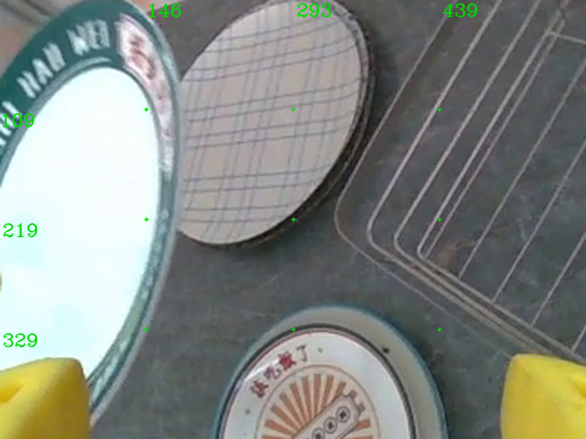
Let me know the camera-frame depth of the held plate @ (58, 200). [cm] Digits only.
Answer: 29.5
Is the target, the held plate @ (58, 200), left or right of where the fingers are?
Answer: left
